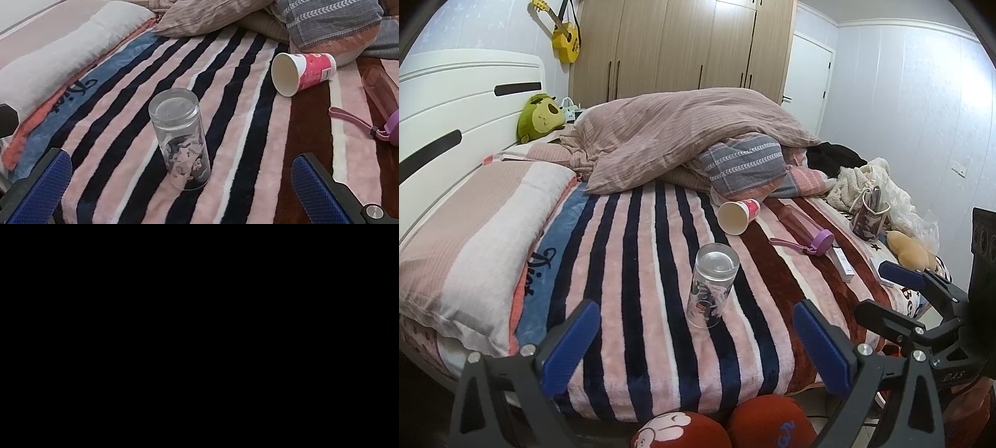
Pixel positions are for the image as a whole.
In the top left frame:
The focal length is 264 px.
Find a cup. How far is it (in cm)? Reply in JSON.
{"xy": [179, 140], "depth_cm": 29.1}
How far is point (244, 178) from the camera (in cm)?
33.8
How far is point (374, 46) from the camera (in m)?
0.529
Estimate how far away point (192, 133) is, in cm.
29.4
